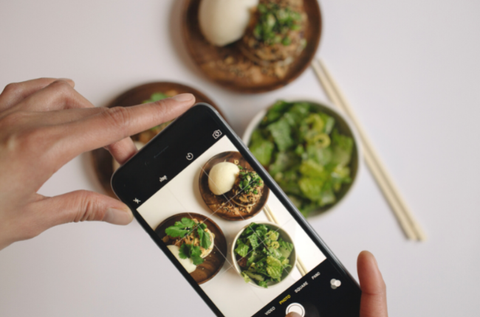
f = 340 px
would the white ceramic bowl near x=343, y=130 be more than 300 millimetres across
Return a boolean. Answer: False
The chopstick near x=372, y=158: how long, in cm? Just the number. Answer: 24.5
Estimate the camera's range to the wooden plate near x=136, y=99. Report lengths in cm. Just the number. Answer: 35.2
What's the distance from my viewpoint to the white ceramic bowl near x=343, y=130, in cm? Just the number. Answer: 36.4
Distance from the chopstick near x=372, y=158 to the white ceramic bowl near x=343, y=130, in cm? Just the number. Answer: 6.7
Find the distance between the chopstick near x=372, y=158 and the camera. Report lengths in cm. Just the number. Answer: 40.2
